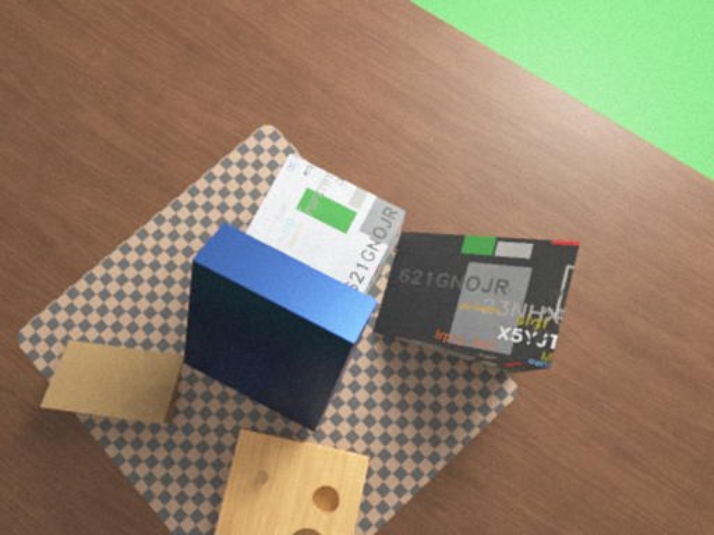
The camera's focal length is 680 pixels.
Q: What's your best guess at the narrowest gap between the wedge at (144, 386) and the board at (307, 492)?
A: 3 inches.
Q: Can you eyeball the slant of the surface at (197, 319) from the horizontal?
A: 59 deg.
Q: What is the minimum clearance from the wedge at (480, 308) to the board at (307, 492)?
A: 5 inches.
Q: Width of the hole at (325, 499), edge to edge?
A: 1 inch.
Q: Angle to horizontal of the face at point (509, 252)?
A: 42 deg.
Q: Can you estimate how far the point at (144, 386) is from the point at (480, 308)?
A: 13 inches.
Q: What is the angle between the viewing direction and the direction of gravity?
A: 11 deg.
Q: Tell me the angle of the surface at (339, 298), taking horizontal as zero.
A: 31 deg.
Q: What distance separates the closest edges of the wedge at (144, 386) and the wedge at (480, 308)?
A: 8 inches.
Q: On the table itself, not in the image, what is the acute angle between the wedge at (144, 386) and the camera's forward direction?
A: 82 deg.
